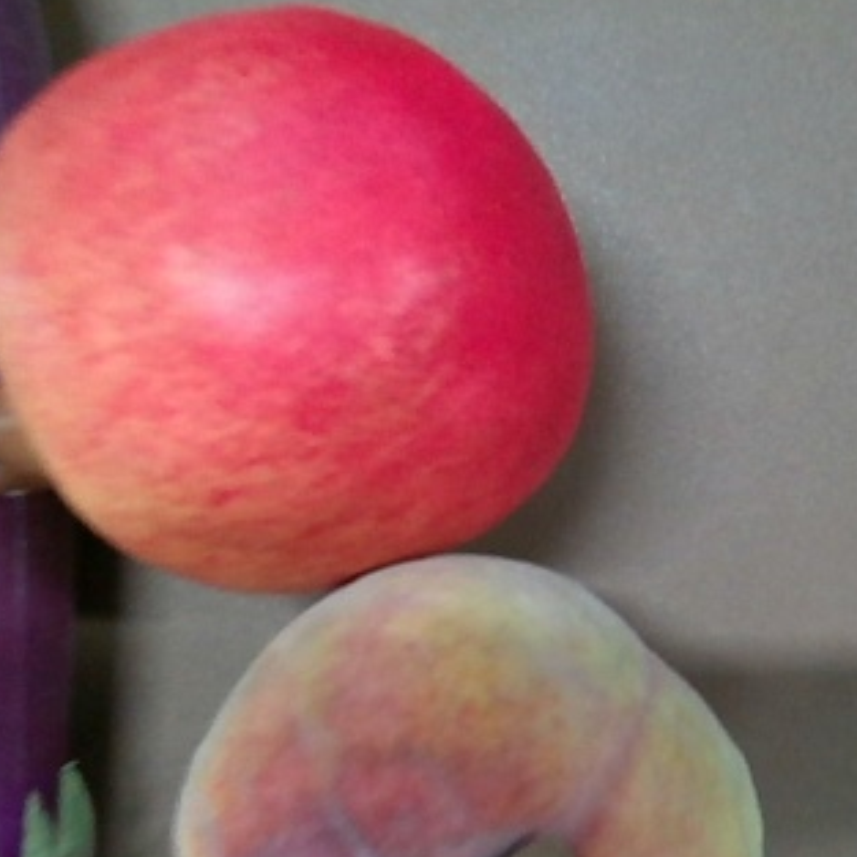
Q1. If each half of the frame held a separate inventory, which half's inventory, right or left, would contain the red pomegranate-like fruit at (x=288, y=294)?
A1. left

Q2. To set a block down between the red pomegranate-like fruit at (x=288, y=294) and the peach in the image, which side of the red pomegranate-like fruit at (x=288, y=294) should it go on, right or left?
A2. right

